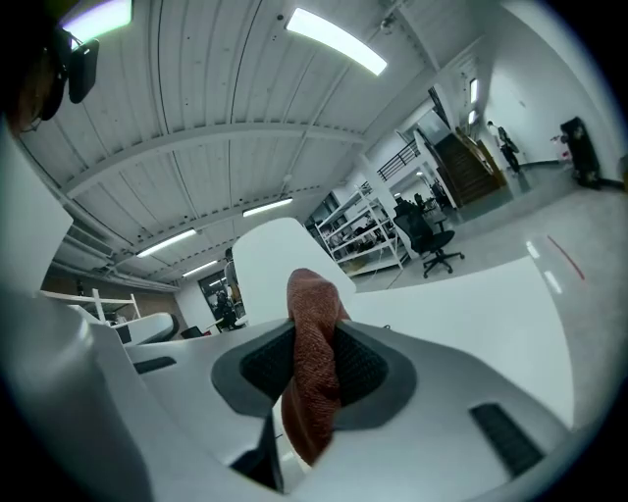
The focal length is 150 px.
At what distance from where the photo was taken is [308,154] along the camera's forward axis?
2713mm

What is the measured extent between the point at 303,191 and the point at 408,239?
2991 millimetres

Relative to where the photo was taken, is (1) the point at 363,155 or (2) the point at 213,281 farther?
(2) the point at 213,281

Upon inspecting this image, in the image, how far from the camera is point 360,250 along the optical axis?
375.4 centimetres

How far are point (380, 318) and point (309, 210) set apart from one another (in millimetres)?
5036

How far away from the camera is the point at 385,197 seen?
302.2 cm

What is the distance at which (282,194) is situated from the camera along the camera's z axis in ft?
11.95

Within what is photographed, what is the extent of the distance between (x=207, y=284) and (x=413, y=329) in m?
5.68

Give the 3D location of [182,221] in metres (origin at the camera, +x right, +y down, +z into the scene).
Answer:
(-2.710, -0.534, 2.404)

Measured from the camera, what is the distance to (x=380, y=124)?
2372 mm

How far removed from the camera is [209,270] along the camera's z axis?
448.6cm

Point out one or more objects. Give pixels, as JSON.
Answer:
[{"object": "cloth", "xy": [314, 369]}, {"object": "shade", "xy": [275, 266]}]

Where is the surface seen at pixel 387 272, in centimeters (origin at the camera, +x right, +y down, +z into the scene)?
(164.6, 56.8, 315.2)

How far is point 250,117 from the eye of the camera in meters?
1.42

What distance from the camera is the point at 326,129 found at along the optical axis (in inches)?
84.96

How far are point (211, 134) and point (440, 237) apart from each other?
3.20 meters

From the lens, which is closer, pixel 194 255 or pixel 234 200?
pixel 234 200

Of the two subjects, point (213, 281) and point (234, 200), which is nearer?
point (234, 200)
